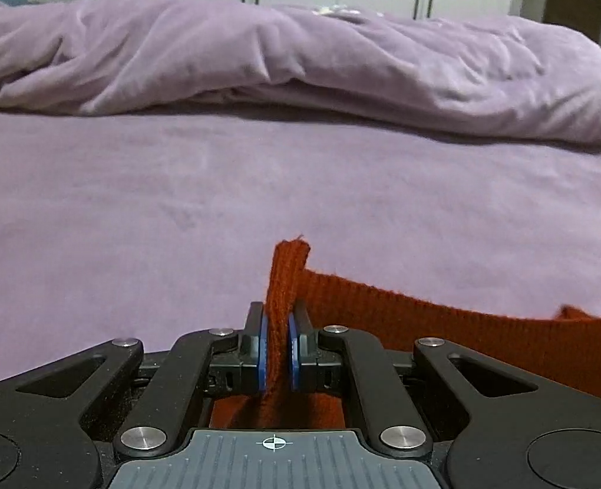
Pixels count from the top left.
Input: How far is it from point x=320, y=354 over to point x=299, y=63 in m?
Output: Close to 0.663 metres.
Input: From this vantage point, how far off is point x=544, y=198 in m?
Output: 0.588 metres, roughly.
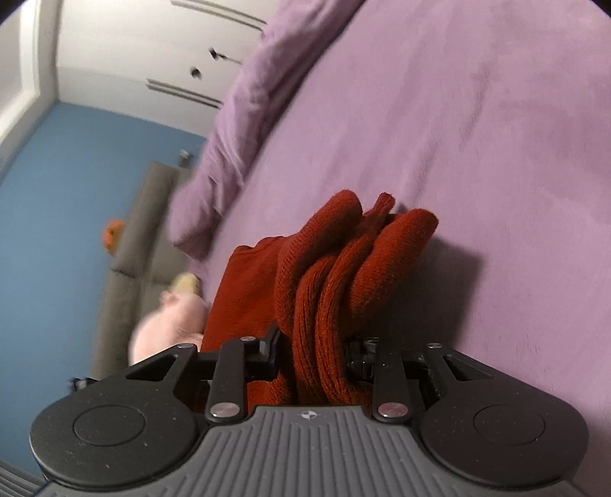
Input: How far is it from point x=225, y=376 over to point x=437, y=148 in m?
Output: Close to 0.215 metres.
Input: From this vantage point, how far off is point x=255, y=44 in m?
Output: 1.609 metres, roughly.
